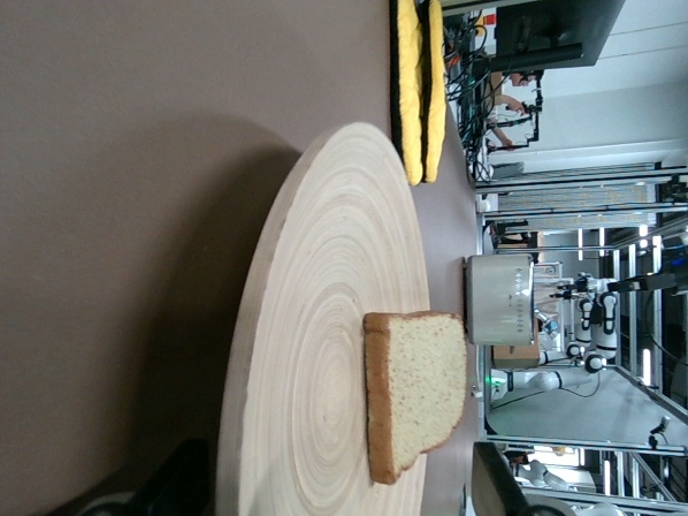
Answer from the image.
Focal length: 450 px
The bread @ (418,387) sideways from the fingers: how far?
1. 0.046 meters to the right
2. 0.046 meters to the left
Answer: 1
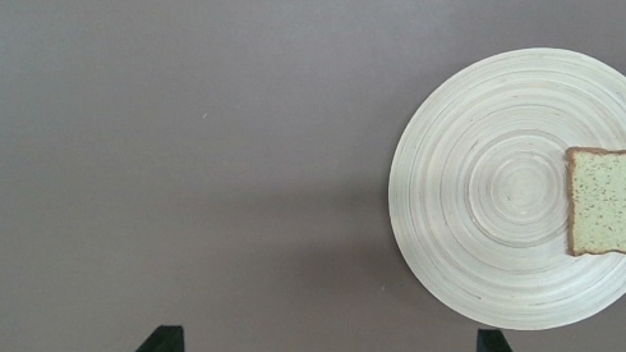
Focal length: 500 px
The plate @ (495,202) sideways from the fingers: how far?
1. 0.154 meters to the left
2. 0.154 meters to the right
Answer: 2
